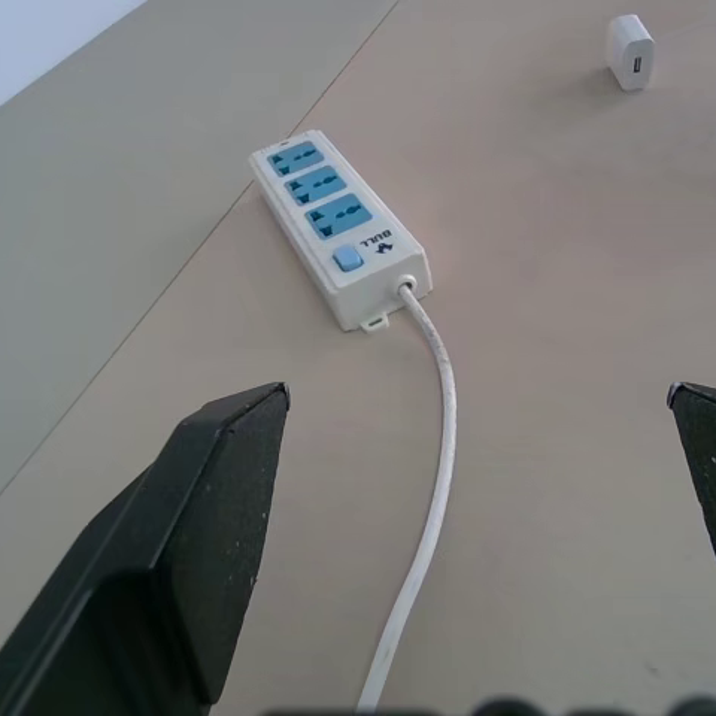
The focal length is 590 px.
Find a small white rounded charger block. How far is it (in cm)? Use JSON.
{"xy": [633, 49], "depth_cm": 43.4}
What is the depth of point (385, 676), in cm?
21.4
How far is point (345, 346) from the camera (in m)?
0.327
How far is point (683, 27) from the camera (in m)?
0.501
